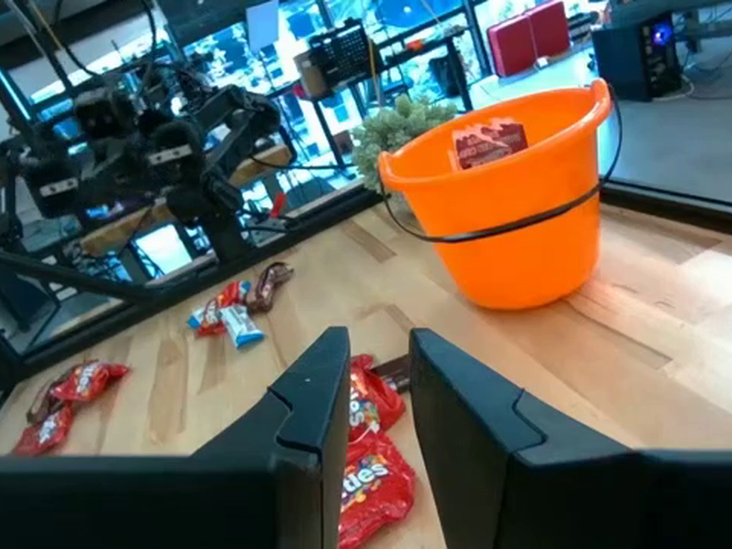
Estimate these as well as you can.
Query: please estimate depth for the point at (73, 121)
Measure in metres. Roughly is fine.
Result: 0.53 meters
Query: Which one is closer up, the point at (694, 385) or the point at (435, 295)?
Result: The point at (694, 385)
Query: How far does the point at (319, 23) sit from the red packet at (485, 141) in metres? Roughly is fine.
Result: 3.55 meters
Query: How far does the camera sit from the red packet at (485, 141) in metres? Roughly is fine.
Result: 0.45 meters
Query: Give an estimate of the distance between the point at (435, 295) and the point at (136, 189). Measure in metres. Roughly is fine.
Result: 0.34 meters
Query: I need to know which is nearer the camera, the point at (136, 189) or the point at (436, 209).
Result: The point at (436, 209)
